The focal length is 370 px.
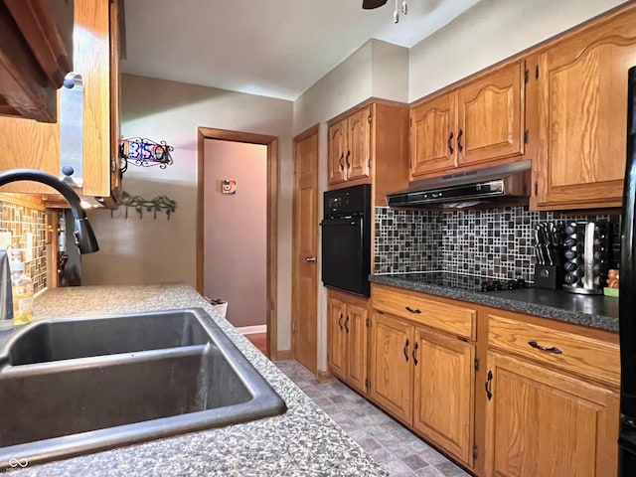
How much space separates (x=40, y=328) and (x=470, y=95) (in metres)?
2.30

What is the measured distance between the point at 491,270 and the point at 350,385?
1.30m

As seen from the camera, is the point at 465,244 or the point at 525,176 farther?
the point at 465,244

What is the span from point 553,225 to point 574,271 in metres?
0.27

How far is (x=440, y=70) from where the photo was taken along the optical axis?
2.36m

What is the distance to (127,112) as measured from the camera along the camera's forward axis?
9.92ft

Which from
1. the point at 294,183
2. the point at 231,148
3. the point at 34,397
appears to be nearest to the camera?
the point at 34,397

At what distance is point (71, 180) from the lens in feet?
3.68

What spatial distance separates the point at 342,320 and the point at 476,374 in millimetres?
1250

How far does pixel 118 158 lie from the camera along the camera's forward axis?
140 cm

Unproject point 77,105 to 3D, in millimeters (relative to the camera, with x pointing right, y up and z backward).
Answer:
(-719, 396, -1114)

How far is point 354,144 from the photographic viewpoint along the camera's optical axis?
2.72 metres

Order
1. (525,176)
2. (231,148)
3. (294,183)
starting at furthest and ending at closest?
1. (231,148)
2. (294,183)
3. (525,176)

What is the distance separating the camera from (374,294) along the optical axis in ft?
8.15

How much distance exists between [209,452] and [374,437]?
1991mm

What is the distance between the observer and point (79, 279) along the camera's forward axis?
2.59m

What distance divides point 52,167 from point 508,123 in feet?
6.62

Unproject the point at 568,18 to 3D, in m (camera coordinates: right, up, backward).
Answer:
(1.12, 0.99, -1.67)

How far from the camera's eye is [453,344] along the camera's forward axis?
72.7 inches

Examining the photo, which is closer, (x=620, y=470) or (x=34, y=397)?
(x=34, y=397)

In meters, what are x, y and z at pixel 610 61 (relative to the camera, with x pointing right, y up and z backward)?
(1.19, 0.72, -1.52)

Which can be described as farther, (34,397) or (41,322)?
(41,322)

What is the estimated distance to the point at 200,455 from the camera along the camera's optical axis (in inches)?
18.1
